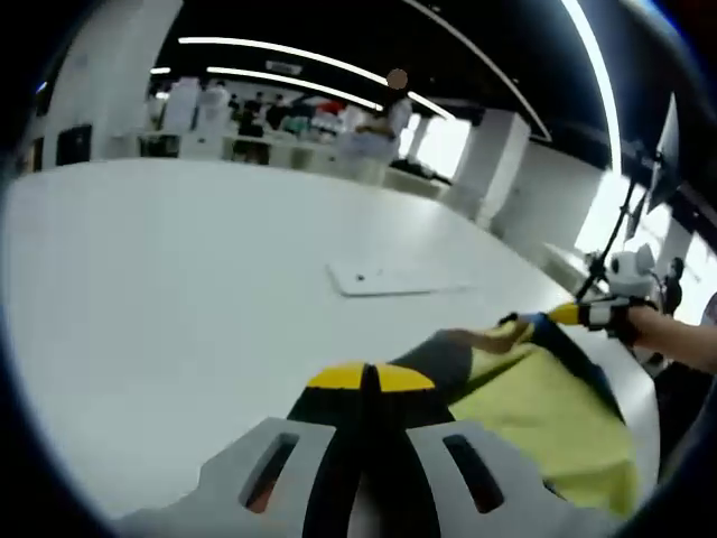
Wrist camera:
Of pixel (261, 238) and pixel (485, 116), the lower depth value goes to pixel (261, 238).
The z-distance from the camera to pixel (482, 235) is 73.9 centimetres.
Pixel (501, 398) appears at a camera distance of 14.8 centimetres.
Looking at pixel (491, 177) and pixel (194, 423), the camera sits closer to pixel (194, 423).
Judging by eye, pixel (251, 276) is 20.2 centimetres from the camera.
The segment joining pixel (251, 276) and pixel (482, 235) has a length of 73.8 centimetres.
